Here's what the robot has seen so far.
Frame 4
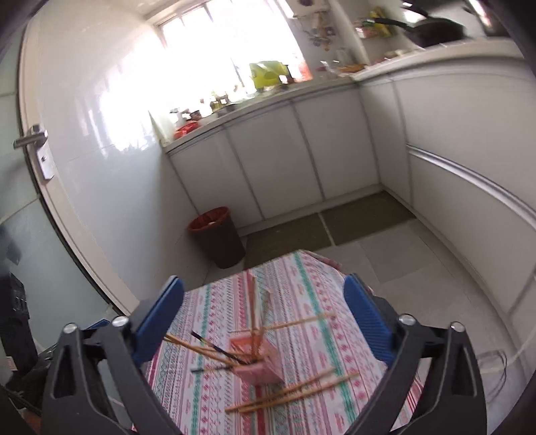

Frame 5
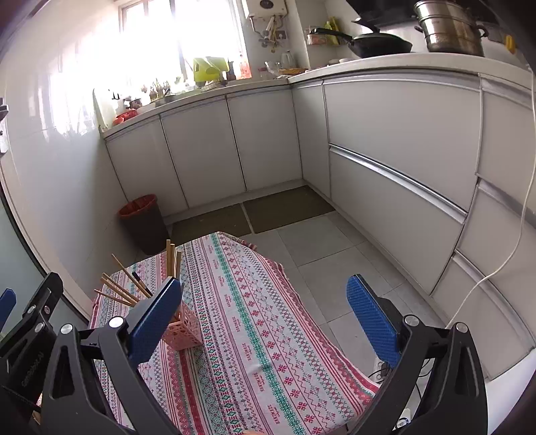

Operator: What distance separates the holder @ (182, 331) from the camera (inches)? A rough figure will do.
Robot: 13 inches.
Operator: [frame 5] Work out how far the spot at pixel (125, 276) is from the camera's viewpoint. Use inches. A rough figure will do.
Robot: 23 inches.
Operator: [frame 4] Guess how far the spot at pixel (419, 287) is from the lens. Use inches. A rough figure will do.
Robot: 23 inches.
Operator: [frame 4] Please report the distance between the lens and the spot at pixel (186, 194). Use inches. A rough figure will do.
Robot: 50 inches.
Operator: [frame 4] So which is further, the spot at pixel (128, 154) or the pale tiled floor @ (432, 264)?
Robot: The spot at pixel (128, 154).
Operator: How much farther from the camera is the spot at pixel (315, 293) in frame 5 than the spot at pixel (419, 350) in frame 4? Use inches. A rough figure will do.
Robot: 27 inches.
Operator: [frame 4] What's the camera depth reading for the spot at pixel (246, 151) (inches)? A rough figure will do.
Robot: 45 inches.
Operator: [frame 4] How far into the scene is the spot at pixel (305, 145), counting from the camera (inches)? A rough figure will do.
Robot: 44 inches.
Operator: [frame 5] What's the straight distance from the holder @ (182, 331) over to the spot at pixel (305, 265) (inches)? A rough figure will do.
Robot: 25 inches.
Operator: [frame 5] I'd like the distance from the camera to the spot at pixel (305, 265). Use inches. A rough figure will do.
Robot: 34 inches.
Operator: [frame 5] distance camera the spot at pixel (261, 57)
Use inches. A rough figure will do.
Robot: 53 inches.
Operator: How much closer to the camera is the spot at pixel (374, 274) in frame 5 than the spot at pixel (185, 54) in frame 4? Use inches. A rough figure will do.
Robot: 23 inches.
